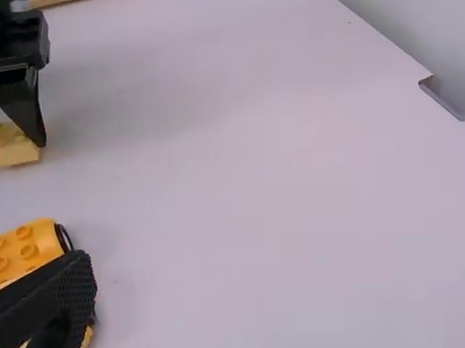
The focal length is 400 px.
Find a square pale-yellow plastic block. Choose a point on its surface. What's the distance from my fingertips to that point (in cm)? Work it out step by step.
Where the fingertips would meet: pixel (284, 270), depth ~ 9.5 cm
Square pale-yellow plastic block: pixel (8, 149), depth ~ 30.7 cm
Ahead = object depth - fingertip depth = 30.7 - 9.5 = 21.2 cm
Right of the fingertips ~ -21.3 cm
Down from the fingertips ~ -1.5 cm
Straight-line distance = sqrt(ahead**2 + right**2 + down**2) = sqrt(21.2**2 + (-21.3)**2 + (-1.5)**2) = 30.1 cm
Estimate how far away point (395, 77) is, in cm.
43.3
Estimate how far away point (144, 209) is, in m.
0.305
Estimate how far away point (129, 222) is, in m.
0.297
